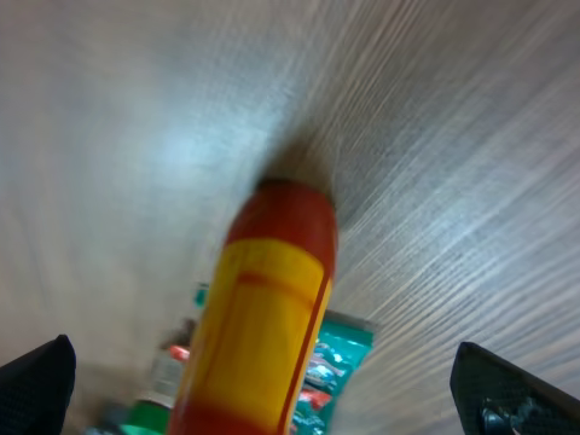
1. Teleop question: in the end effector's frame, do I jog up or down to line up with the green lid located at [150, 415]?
Down.
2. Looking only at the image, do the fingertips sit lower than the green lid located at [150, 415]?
No.
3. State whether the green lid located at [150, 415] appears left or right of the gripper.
Left.
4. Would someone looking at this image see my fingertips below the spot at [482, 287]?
Yes.
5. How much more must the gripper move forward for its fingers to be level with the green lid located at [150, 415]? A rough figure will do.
Approximately 18cm.
